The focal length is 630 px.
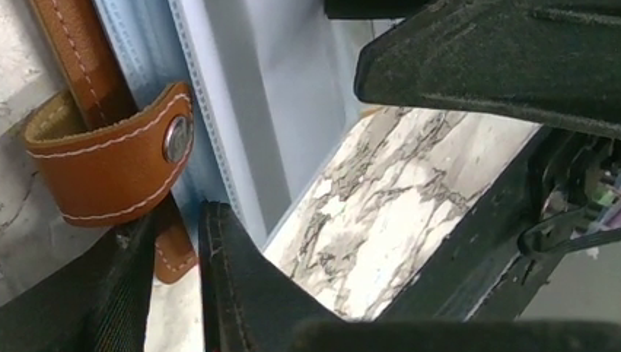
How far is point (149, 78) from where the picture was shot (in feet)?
0.402

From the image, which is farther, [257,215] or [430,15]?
[257,215]

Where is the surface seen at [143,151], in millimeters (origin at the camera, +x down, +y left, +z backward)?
(-5, 32, -116)

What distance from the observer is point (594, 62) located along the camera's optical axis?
13.6 cm

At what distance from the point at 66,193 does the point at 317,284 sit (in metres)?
0.123

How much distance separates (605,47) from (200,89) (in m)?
0.081

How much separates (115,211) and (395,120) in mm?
129

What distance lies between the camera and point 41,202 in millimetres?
127

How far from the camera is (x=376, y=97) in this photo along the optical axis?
13.6 centimetres

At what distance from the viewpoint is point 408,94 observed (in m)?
0.136

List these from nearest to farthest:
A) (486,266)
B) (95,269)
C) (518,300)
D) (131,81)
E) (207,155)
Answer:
(95,269) < (131,81) < (207,155) < (486,266) < (518,300)

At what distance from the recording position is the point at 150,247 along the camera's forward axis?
5.03 inches

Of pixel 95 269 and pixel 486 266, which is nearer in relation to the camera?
pixel 95 269

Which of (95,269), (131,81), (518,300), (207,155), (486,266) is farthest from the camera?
(518,300)

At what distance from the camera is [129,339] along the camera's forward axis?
9.8 cm

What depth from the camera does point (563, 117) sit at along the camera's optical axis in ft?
0.454

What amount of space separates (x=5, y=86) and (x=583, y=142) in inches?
13.13

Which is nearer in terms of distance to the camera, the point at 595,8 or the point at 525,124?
the point at 595,8

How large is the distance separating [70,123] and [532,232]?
297mm

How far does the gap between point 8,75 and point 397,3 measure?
9.7 centimetres

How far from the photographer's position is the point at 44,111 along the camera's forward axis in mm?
117

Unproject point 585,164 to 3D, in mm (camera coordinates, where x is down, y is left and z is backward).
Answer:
(-7, -147, -373)

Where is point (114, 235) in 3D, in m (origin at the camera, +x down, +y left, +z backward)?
(0.011, 0.037, -0.114)
